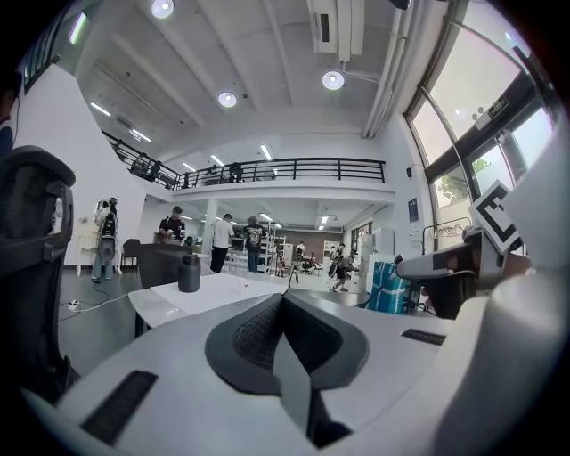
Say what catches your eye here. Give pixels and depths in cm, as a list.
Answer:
- cup (189, 274): 64.3 cm

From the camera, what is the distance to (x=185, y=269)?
0.638 m

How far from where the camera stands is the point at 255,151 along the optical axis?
5.846 meters

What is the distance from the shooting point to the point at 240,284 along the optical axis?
766mm

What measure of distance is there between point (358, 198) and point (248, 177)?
10.568ft

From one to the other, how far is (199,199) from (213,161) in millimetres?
3766

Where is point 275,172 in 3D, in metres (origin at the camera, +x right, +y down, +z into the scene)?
(-0.207, -1.773, 4.005)

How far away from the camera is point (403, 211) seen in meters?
2.488

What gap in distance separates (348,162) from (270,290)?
13.155 ft

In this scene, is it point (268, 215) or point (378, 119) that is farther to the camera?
point (268, 215)

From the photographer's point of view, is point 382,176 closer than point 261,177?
Yes

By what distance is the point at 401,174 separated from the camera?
2.456m

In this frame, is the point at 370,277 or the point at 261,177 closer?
the point at 370,277

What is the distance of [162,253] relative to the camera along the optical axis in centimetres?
72.6

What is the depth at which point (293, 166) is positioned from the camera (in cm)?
378.1

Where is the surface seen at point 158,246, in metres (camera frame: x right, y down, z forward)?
(-0.834, 0.116, 0.711)

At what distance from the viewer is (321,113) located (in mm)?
3643

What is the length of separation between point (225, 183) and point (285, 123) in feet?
9.688
